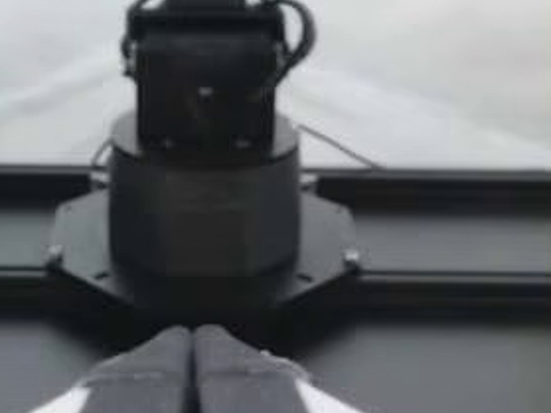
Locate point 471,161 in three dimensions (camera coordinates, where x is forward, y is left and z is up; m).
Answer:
(1.014, -0.154, 0.036)

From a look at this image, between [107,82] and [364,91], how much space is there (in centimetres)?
20.1

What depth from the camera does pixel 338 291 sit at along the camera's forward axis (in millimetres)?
735

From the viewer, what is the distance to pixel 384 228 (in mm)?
856

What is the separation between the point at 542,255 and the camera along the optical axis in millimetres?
824

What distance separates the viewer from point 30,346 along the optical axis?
0.71m

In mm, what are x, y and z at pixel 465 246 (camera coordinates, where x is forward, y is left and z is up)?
(837, -124, -26)

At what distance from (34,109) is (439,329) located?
0.41 metres

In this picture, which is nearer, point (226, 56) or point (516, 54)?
point (226, 56)

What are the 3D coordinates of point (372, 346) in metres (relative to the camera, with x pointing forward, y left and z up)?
(0.718, -0.055, -0.080)

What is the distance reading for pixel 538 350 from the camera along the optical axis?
0.72 m

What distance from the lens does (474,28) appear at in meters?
0.98

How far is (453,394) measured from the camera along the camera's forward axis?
0.68 metres

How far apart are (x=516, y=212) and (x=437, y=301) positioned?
0.515 ft

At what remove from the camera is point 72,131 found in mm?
1010

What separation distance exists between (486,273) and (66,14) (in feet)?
1.31

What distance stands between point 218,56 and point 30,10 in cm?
36.2

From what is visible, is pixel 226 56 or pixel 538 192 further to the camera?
pixel 538 192

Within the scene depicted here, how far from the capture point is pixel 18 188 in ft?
2.90

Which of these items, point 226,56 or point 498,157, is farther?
point 498,157

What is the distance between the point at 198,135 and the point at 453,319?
0.19 metres
